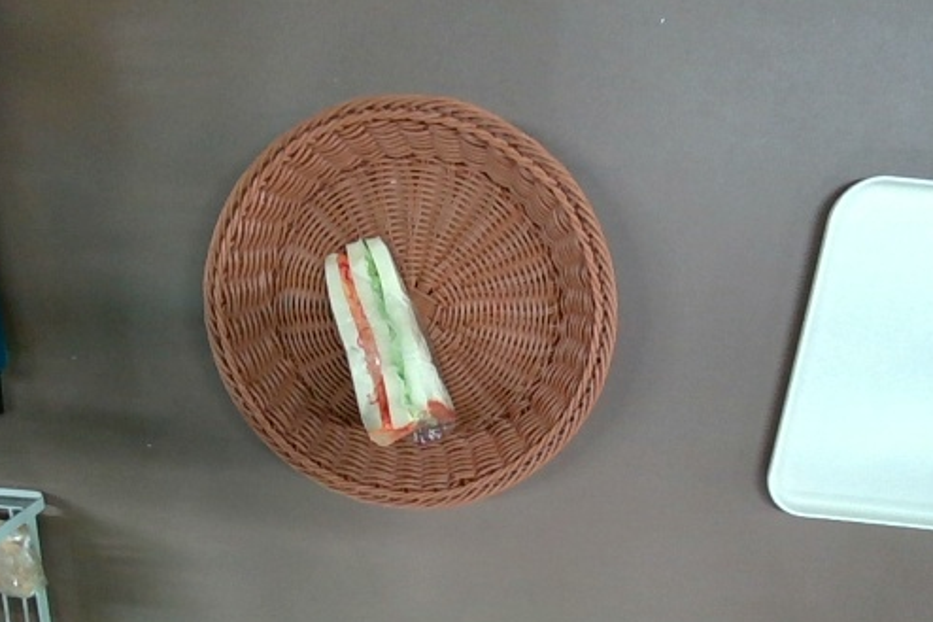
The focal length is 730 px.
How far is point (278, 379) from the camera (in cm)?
56.9
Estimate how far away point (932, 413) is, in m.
0.57
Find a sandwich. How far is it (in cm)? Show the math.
Location: (388, 337)
Edge pixels: (346, 359), (420, 329)
Apparent size = √((420 - 346)² + (359 - 329)²) = 80 px
Real size ≈ 5.3 cm
Distance = focal length × real size / apparent size = 730 × 5.3 / 80 = 48.4 cm
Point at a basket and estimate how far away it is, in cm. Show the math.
Location: (510, 197)
Edge pixels: (204, 301), (616, 301)
Apparent size = 616 - 204 = 412 px
Real size ≈ 29.1 cm
Distance = focal length × real size / apparent size = 730 × 29.1 / 412 = 51.6 cm
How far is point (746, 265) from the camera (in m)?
0.54
